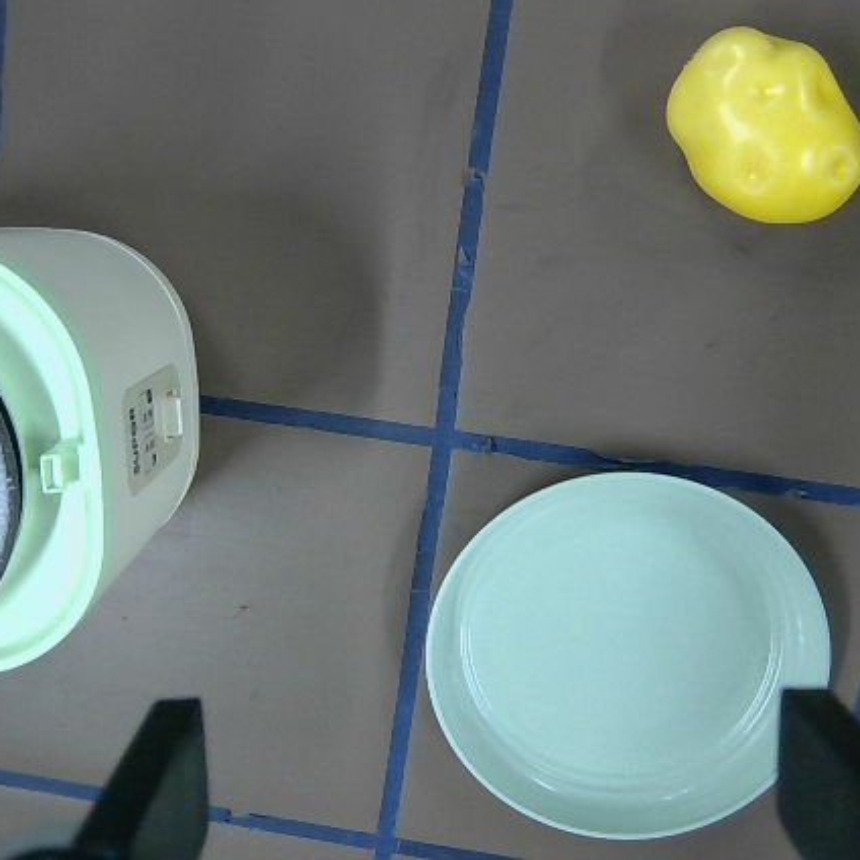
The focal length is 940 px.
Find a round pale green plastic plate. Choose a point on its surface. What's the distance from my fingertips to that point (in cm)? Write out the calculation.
Where the fingertips would meet: at (487, 719), depth: about 16.0 cm
Round pale green plastic plate: at (625, 625), depth: about 48.5 cm
Forward = object depth - fingertip depth = 48.5 - 16.0 = 32.5 cm
Right of the fingertips: about 9.4 cm
Down from the fingertips: about 7.4 cm
Total distance = sqrt(forward^2 + right^2 + down^2) = sqrt(32.5^2 + 9.4^2 + 7.4^2) = 34.6 cm
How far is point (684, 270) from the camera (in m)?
0.455
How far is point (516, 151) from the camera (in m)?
0.450
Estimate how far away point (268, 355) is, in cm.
48.0
